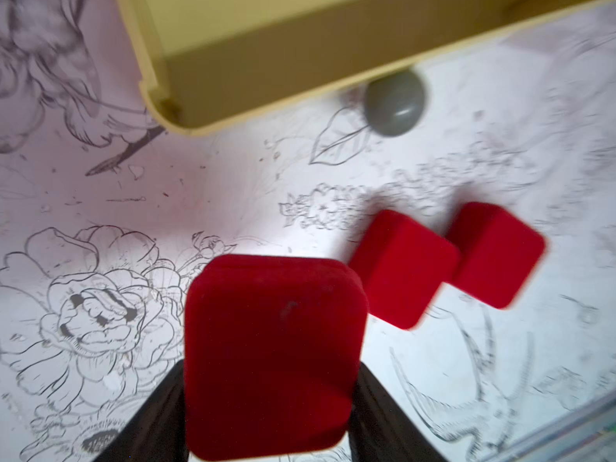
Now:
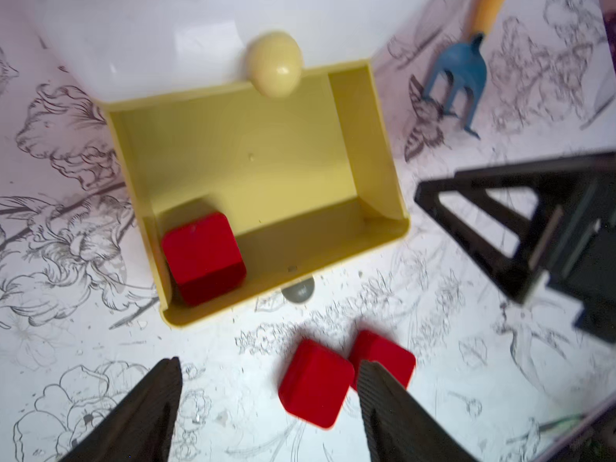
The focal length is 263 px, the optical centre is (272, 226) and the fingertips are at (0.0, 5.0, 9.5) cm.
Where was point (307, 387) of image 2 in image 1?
[387, 273]
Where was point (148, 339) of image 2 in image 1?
[148, 196]
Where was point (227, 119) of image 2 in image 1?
out of view
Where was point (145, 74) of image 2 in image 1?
out of view
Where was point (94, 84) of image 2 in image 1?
out of view
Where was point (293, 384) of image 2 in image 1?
[369, 266]
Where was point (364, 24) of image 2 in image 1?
out of view
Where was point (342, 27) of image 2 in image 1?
out of view
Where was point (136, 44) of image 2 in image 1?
out of view
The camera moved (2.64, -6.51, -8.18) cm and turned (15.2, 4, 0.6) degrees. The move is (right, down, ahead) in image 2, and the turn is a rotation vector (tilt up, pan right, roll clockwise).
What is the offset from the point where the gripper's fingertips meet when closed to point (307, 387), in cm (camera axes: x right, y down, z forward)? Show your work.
Same point in image 1: (387, 273)
Lens distortion: small
With the camera's turn undone = (387, 273) rotated by (-15.2, -4, -0.6) degrees = (375, 347)
Disparity in x = 375 - 307 = 68 px
Pixels from centre = 375 - 272 = 103 px
Depth = (focal length * move right - pixels from centre * move ahead) / disparity = (263 * 2.64 - 103 * (-8.18)) / 68 = (694.32 - (-842.54)) / 68 = 1536.86 / 68 = 22.6 cm
Right of the camera: about 3.1 cm
Down from the camera: about 13.0 cm
Offset = (right, down, depth) - fingertips = (3.1, 13.0, 22.6) - (0.0, 5.0, 9.5) = (3.1, 8.0, 13.1) cm
Would the fingertips close on that exact spot? no
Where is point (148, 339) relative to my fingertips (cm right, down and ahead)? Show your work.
Same point in image 1: (148, 196)
Lens distortion: small, but non-square pixels can throw off triangulation
Estimated depth: about 21.6 cm
Right of the camera: about -10.2 cm
Down from the camera: about 8.7 cm
Offset = (right, down, depth) - fingertips = (-10.2, 8.7, 21.6) - (0.0, 5.0, 9.5) = (-10.2, 3.7, 12.1) cm
Would the fingertips close on that exact spot? no
